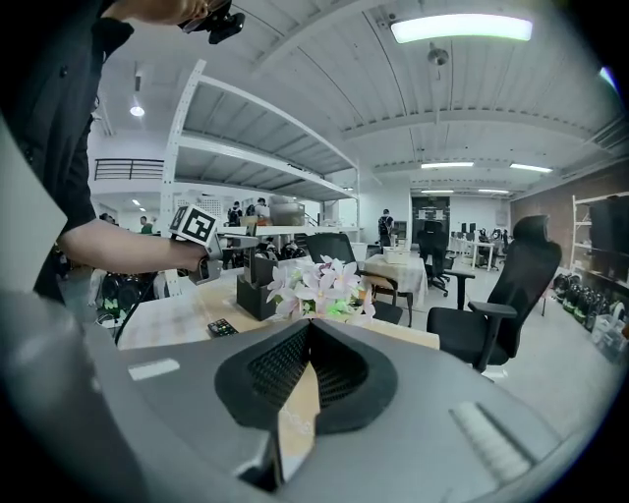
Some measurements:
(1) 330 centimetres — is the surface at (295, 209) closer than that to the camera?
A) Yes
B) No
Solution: A
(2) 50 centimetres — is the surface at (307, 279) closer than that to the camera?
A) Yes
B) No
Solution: A
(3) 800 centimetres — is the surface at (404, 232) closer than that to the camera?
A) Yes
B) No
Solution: A
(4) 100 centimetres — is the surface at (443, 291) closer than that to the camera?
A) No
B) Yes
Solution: A
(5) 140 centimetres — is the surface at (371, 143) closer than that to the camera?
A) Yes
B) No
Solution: B
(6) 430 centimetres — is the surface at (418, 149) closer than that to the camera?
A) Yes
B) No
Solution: A
